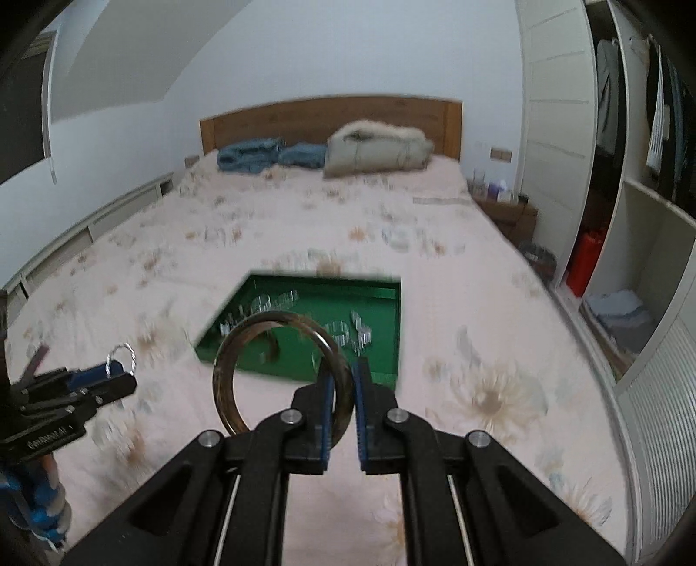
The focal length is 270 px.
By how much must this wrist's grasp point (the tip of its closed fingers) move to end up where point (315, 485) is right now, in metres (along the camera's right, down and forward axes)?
(-0.032, 0.164, 0.097)

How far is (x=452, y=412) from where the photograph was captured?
0.283 m

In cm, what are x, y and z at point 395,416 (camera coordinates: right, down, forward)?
(1.6, 3.8, 7.6)

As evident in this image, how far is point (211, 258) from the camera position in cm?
63.2

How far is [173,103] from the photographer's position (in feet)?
4.685

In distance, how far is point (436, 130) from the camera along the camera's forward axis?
4.491ft

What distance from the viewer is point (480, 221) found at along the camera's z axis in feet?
2.593

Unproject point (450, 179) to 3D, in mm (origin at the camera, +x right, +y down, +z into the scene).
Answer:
(510, -545, 1130)

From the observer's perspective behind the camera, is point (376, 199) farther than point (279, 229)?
Yes

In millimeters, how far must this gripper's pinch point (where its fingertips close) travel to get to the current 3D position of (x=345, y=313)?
320

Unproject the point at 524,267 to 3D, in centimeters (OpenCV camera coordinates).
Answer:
(44.3, -6.1, 54.8)

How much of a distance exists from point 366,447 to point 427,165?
139.1cm

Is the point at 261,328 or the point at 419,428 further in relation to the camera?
the point at 261,328

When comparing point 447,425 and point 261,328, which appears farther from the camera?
point 447,425

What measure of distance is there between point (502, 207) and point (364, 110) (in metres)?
1.009

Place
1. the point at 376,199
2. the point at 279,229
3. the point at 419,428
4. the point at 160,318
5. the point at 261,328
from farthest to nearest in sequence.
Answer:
1. the point at 376,199
2. the point at 279,229
3. the point at 160,318
4. the point at 261,328
5. the point at 419,428

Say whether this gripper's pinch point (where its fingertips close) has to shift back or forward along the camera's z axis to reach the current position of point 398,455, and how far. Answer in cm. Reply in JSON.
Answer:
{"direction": "back", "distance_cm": 6.6}

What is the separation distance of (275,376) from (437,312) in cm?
28.0

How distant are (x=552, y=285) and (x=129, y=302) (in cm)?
177.3

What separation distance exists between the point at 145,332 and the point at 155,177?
79.22 inches

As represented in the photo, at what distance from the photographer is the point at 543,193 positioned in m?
1.184

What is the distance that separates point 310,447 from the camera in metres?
0.067

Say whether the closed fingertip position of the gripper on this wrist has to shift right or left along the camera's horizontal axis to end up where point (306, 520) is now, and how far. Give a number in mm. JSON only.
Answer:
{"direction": "left", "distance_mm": 39}

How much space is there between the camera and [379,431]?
73mm

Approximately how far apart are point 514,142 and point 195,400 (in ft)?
6.773

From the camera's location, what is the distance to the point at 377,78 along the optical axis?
4.109 feet

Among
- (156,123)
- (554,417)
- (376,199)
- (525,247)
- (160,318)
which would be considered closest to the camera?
(554,417)
